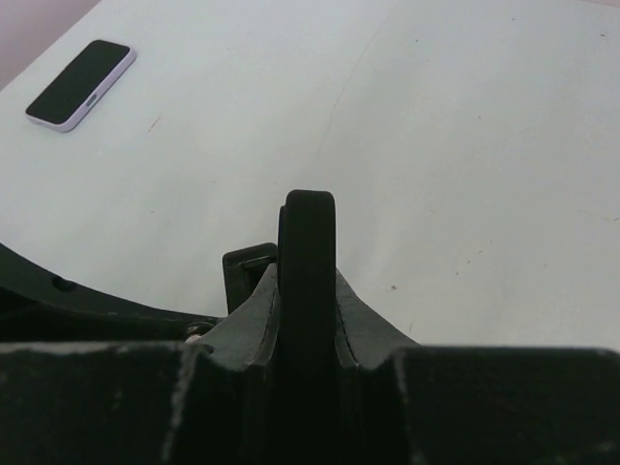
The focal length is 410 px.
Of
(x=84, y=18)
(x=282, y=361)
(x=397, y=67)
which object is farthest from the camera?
(x=84, y=18)

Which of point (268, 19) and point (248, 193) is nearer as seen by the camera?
point (248, 193)

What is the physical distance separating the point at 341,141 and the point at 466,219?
15.7 centimetres

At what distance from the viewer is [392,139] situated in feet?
1.458

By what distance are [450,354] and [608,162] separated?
0.475 m

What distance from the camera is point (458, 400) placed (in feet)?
0.104

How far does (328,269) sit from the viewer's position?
3.99 inches

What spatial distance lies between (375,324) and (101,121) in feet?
1.709

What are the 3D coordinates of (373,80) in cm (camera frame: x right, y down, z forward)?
(7.6, -18.2, 48.8)

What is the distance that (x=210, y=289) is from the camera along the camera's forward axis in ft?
1.263

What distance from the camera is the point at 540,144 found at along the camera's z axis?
1.386 feet

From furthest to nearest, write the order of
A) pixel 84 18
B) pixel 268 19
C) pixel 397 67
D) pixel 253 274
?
pixel 84 18, pixel 268 19, pixel 397 67, pixel 253 274

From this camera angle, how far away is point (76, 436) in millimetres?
31

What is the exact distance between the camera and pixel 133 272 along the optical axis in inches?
15.82

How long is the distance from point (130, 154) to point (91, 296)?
1.152 feet

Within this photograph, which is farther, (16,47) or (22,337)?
(16,47)

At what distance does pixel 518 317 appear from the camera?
1.128ft

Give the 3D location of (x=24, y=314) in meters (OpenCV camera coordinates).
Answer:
(-0.098, 0.028, 0.139)

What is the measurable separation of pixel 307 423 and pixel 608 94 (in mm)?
518

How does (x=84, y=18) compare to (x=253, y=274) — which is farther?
(x=84, y=18)

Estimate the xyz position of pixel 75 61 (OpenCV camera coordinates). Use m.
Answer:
(-0.317, -0.231, 0.546)

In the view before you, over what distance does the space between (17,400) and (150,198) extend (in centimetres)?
43.8

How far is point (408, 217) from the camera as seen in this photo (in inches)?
15.69
